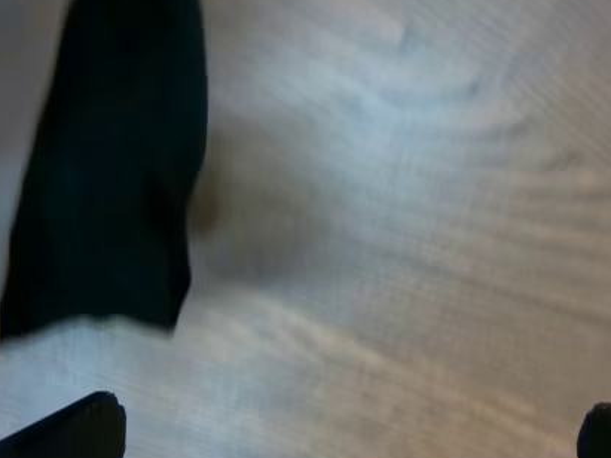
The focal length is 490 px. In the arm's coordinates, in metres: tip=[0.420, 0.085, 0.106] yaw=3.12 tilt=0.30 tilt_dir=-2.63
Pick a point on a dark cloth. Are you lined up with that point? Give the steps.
Dark cloth: pixel (97, 235)
Going straight down, the gripper lands at: (282, 250)
Error right in the image ≈ -0.054 m
Error up in the image ≈ 0.027 m
Image right, in the arm's axes = (cos(yaw), sin(yaw)) = (cos(3.12), sin(3.12)) = (-1.000, 0.022)
Image up, in the arm's axes = (-sin(yaw), cos(yaw)) = (-0.022, -1.000)
Move = error right * image right + error up * image up = -0.054 * (-1.000, 0.022) + 0.027 * (-0.022, -1.000) = (0.053, -0.028) m
Goal = tip + move = (0.420, 0.085) + (0.053, -0.028) = (0.473, 0.057) m
Length of the move = sqrt(0.053^2 + (-0.028)^2) = 0.060 m
Lined up (within 0.02 m)? 0.060 >= 0.02, so no
